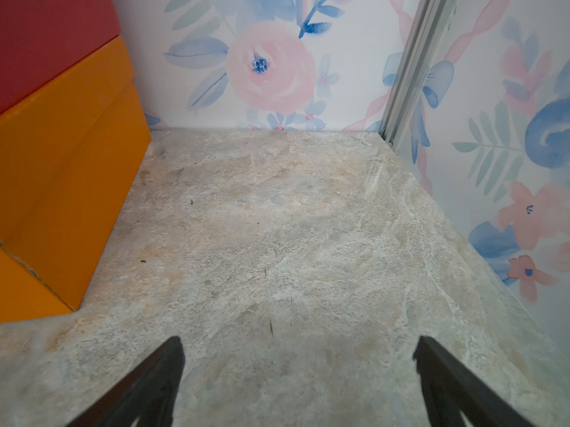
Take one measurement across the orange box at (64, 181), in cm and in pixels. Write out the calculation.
True size ≈ 16.5 cm
Edges: (64, 72), (64, 313)
Apparent size = 313 − 72 = 241 px
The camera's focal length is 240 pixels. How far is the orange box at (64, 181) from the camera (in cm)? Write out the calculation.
Distance = focal length × true size / apparent size = 240 × 16.5 / 241 = 16.4 cm
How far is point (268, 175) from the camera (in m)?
0.32
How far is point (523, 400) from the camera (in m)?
0.17
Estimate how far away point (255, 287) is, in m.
0.21
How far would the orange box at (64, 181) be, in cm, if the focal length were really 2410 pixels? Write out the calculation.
Distance = focal length × true size / apparent size = 2410 × 16.5 / 241 = 165.0 cm
